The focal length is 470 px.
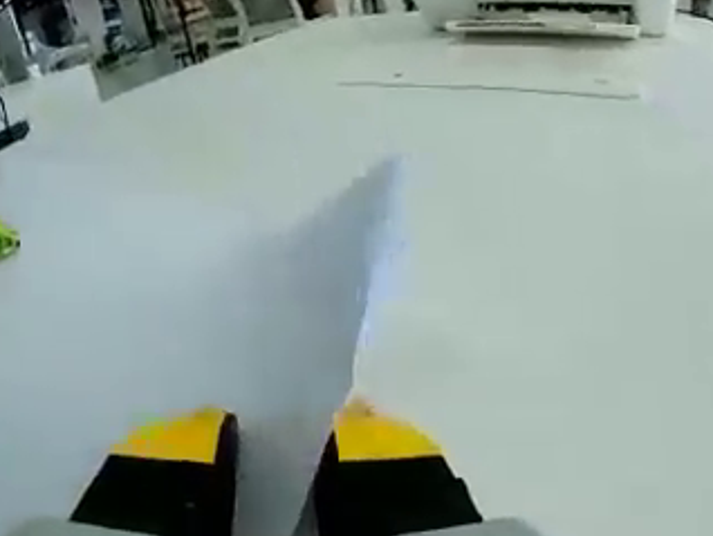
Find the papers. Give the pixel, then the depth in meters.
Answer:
(160,306), 0.184 meters

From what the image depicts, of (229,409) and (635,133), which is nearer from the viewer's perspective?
(229,409)

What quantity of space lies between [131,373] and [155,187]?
0.606 ft

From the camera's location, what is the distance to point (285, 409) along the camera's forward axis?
13.0 cm

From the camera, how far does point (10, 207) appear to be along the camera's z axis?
1.046 ft

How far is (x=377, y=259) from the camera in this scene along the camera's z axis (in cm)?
19.3

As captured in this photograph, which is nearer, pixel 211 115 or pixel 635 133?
pixel 635 133

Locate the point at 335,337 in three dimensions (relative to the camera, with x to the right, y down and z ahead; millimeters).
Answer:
(-7, 23, 158)

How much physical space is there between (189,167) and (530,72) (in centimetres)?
31.4

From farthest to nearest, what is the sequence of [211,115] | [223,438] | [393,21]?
[393,21], [211,115], [223,438]

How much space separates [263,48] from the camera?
0.788m

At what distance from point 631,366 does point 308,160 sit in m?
0.228

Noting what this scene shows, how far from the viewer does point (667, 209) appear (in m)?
0.185

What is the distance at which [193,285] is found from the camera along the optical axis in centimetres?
19.4

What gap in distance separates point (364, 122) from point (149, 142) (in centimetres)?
20.8

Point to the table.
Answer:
[678,261]

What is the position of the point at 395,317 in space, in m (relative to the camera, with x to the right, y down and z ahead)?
(0.014, 0.017, 0.164)

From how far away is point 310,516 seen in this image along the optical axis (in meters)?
0.101

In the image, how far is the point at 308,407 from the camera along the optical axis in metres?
0.130
